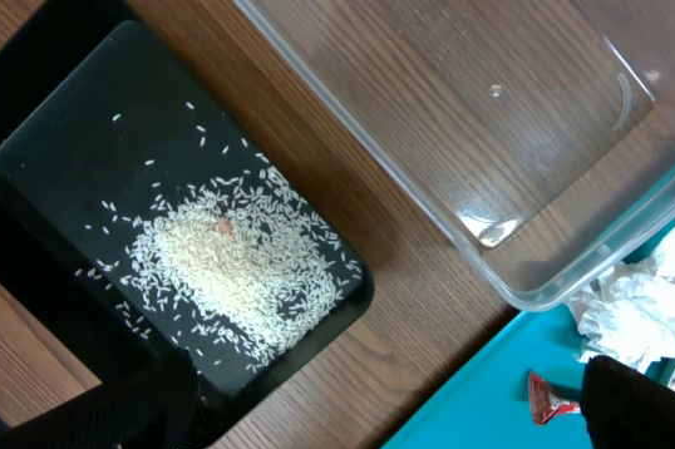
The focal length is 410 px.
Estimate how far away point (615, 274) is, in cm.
26.2
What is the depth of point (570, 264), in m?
0.296
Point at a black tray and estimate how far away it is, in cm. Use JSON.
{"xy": [67, 164], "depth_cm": 29.1}
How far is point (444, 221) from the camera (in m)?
0.197
